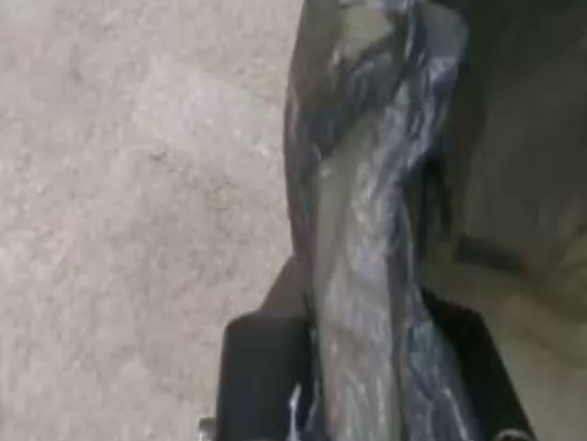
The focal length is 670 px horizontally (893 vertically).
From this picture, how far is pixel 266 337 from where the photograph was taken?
0.407ft

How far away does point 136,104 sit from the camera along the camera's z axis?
37.5 centimetres

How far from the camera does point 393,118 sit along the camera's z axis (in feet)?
0.396

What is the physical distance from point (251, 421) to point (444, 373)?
0.104 feet

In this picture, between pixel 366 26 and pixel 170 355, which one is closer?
pixel 366 26

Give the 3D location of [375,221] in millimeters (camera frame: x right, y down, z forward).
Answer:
(14, 0, 116)

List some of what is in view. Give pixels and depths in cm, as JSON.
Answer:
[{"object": "bag-wrapped lip", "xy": [382, 323], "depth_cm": 11.0}]

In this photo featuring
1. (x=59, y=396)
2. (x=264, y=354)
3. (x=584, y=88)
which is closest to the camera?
(x=264, y=354)

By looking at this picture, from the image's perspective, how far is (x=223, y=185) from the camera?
36.3cm

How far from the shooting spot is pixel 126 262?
1.096ft

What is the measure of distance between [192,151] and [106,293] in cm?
7.9

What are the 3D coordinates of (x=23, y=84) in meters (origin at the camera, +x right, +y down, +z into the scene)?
(-0.148, -0.056, 0.368)

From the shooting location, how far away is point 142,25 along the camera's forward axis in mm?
400

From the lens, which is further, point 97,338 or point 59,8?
point 59,8

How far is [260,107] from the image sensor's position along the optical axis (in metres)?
0.389

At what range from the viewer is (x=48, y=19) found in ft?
1.275

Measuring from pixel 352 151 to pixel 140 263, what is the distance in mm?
232

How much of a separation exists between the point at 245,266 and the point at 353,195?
22.9cm
